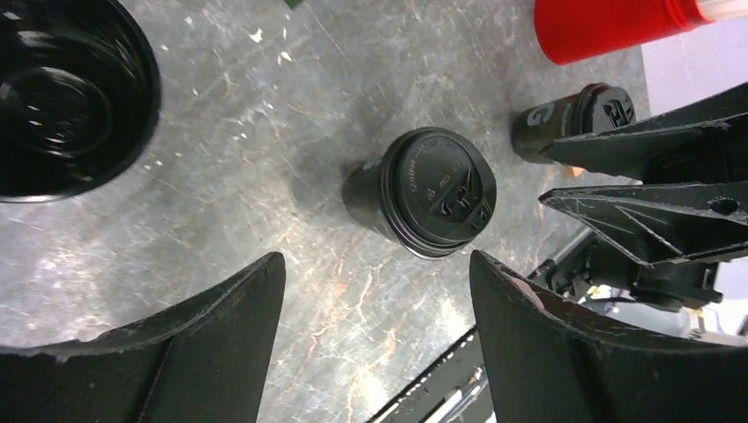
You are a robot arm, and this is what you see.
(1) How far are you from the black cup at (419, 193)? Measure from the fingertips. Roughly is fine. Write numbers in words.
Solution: Ten centimetres.
